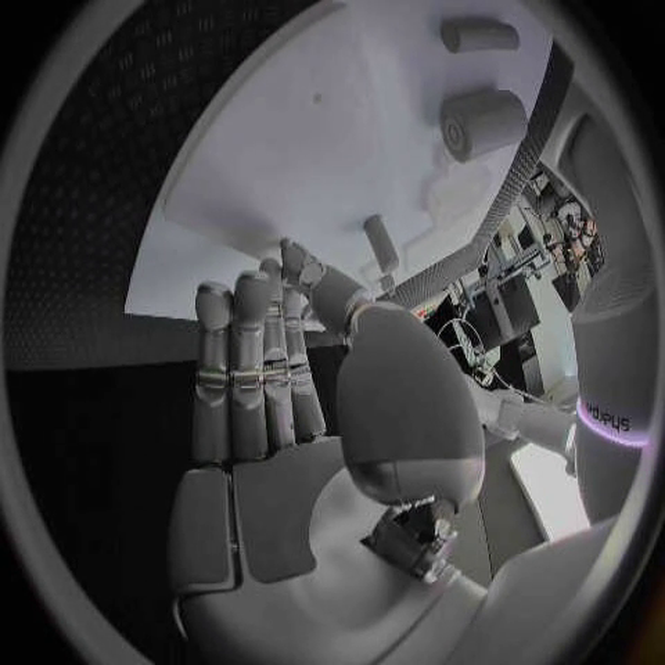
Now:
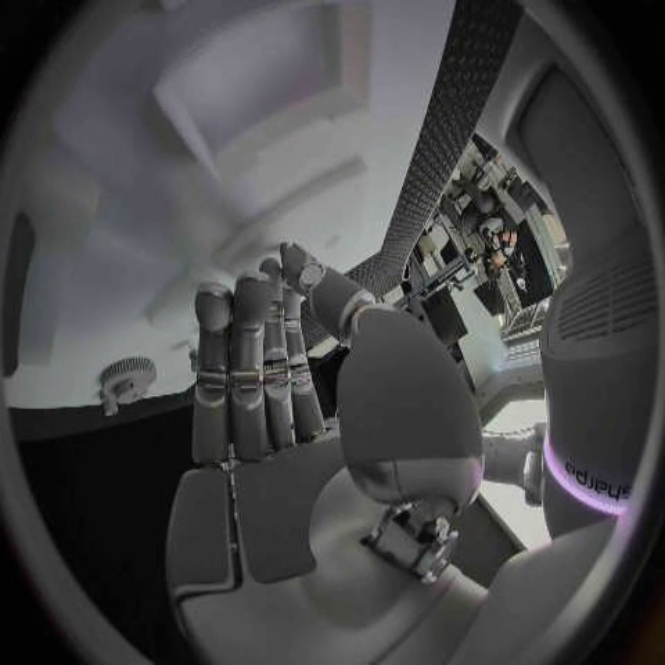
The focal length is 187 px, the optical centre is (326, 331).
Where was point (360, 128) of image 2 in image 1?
[475, 195]
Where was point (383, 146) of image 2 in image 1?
[482, 198]
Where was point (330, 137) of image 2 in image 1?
[464, 201]
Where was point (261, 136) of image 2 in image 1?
[444, 204]
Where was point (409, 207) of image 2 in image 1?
[491, 216]
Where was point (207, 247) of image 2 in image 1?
[406, 240]
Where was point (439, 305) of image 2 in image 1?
[515, 291]
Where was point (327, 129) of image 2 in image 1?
[464, 199]
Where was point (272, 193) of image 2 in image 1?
[438, 221]
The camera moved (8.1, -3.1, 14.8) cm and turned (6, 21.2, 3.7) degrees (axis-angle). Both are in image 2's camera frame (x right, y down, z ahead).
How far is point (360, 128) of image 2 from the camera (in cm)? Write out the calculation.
Match in image 1: (475, 195)
Lens distortion: too large to triangulate
Depth ≈ 7.9 cm
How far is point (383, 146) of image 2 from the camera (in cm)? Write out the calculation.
Match in image 1: (482, 198)
Lens distortion: too large to triangulate
Depth ≈ 9.6 cm
